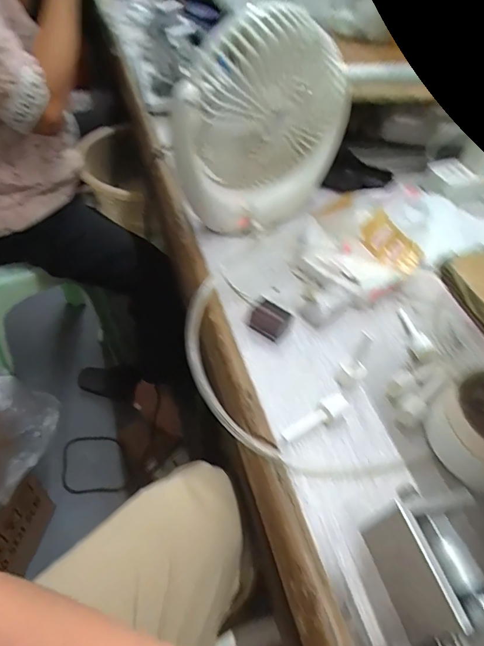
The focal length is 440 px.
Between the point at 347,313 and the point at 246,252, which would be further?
the point at 246,252

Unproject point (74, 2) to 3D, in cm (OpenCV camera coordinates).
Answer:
(-23.9, -45.3, 64.6)

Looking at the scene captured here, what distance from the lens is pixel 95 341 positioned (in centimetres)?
128.8

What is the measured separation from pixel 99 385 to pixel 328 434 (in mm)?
979

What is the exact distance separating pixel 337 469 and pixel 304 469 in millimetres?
27

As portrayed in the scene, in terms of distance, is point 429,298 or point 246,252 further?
point 246,252

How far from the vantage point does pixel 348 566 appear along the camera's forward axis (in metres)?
0.303

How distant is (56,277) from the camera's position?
2.929ft

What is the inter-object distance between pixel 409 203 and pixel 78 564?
0.478 m

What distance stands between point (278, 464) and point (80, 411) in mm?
978

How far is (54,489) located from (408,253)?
0.985m

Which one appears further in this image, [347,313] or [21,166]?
[21,166]

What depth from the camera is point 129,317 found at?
3.429ft

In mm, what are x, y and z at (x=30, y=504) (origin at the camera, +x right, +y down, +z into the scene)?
(-418, 358, 847)

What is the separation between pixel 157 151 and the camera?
635 millimetres

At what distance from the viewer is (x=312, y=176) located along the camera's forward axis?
55.7 centimetres

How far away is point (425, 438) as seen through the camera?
36.9 centimetres

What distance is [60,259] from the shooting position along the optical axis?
2.811ft

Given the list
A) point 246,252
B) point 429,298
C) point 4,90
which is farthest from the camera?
point 4,90

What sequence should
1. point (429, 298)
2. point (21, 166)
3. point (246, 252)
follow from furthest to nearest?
1. point (21, 166)
2. point (246, 252)
3. point (429, 298)

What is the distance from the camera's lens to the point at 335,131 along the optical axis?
1.730 feet

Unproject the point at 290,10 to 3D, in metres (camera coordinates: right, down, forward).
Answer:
(0.043, -0.279, 0.414)

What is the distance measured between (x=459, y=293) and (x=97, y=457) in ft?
3.319
